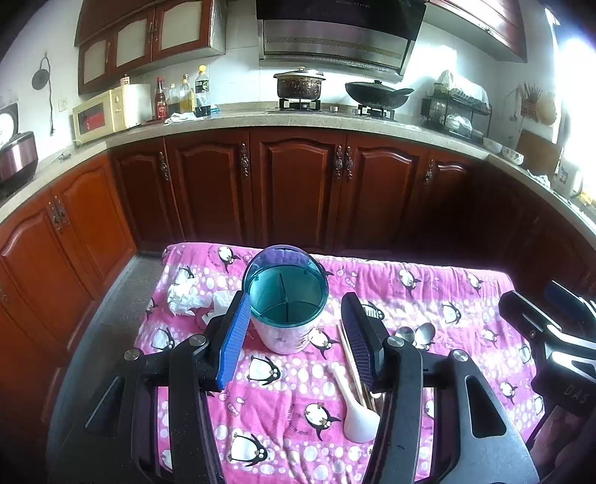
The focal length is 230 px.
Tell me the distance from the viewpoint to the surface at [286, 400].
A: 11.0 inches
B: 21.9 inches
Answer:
A
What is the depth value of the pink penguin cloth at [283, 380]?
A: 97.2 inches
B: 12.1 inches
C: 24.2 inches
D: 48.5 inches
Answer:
B
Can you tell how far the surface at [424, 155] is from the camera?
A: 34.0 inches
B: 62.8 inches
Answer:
A
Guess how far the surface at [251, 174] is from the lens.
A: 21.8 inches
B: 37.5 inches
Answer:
B
